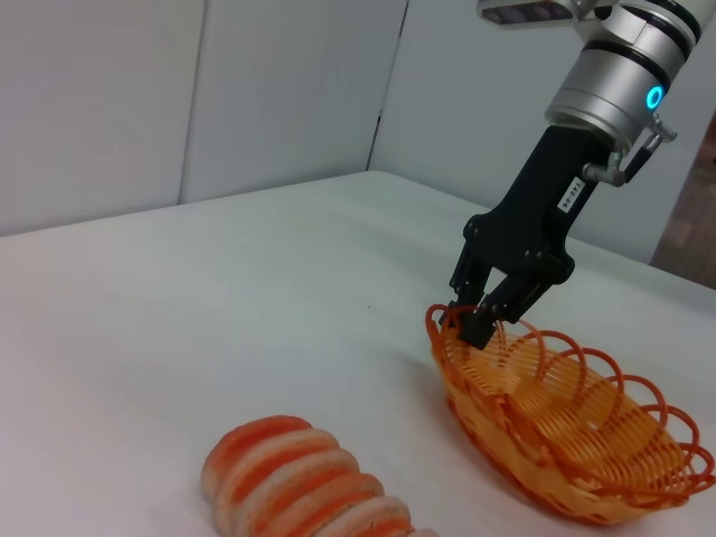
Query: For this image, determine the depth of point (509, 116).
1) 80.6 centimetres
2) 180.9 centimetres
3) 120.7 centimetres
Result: 1) 80.6 centimetres
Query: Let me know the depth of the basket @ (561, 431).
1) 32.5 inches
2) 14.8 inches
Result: 2) 14.8 inches
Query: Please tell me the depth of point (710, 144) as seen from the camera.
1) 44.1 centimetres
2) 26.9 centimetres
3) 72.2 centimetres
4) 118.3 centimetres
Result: 3) 72.2 centimetres
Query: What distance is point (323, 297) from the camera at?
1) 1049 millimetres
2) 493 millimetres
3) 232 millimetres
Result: 2) 493 millimetres
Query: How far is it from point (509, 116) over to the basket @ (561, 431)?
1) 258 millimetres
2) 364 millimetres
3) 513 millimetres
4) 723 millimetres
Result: 3) 513 millimetres
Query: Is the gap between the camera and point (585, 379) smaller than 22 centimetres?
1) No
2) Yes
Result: 1) No
